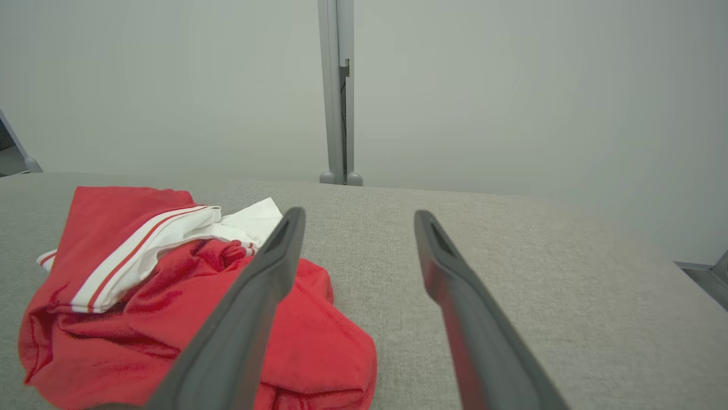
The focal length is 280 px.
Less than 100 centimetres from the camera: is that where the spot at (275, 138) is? yes
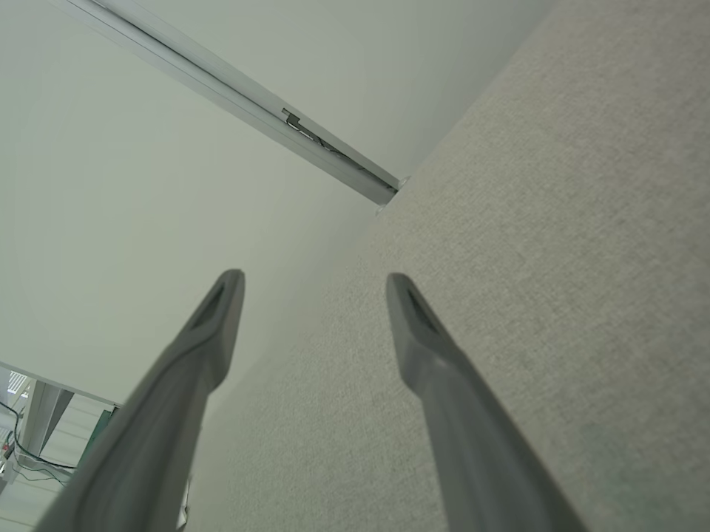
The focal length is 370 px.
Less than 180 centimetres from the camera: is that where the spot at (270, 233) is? yes
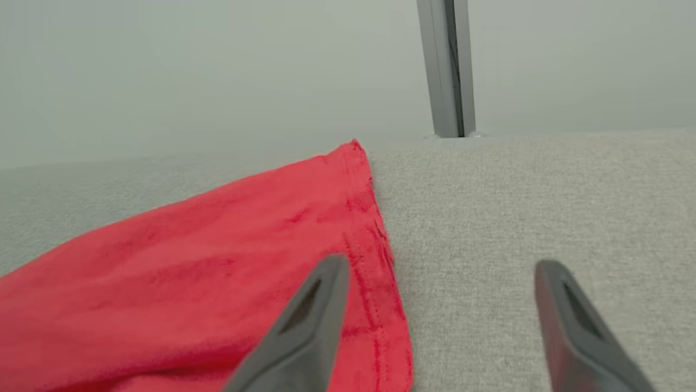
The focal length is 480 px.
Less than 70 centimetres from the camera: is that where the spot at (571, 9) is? yes
